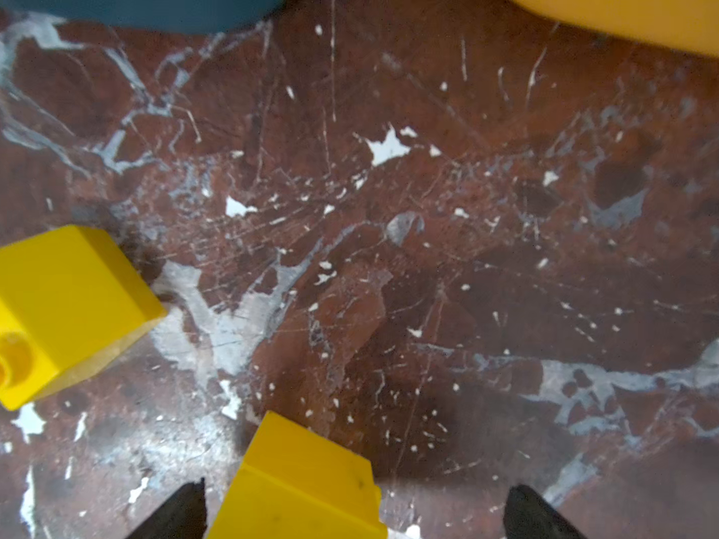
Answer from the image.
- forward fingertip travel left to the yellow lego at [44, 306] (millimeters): 12
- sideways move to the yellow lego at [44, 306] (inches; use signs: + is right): -3
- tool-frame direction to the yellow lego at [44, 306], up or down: up
